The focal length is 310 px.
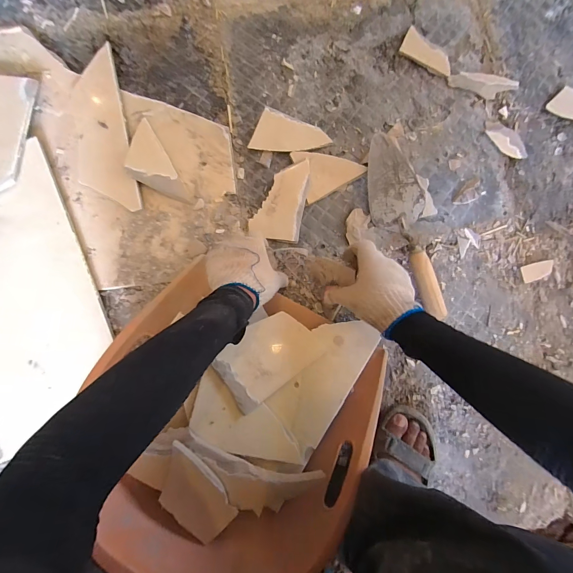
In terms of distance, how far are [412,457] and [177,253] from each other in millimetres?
511

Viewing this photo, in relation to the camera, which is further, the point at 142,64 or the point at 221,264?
the point at 142,64

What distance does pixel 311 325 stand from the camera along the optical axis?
1.683ft

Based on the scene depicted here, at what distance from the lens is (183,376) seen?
31.3 centimetres

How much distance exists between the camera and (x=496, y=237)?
0.562 metres

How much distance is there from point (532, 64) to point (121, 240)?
822 millimetres

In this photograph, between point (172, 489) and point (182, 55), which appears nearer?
point (172, 489)

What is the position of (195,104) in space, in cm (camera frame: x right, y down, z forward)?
(-16.8, -33.6, 57.2)

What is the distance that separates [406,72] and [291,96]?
0.219 m

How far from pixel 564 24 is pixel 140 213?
2.821 feet

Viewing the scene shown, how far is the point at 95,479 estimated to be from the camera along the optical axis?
9.95 inches

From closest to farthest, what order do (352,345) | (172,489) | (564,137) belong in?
(172,489)
(352,345)
(564,137)

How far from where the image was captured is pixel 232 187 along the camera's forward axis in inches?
21.78

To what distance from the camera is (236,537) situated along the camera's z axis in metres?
0.449

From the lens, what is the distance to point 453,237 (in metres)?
0.561

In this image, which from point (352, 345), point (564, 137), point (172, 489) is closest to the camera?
point (172, 489)

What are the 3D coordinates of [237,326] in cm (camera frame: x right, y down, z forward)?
(-5.9, 4.8, 37.2)

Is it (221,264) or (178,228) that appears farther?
(178,228)

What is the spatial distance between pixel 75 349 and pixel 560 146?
933 mm

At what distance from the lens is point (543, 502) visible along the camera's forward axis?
0.543 meters

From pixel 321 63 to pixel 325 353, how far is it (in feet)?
1.734

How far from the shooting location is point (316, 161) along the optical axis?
54.5 centimetres

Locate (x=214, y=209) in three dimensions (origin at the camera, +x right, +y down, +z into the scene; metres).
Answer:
(-0.127, -0.136, 0.548)
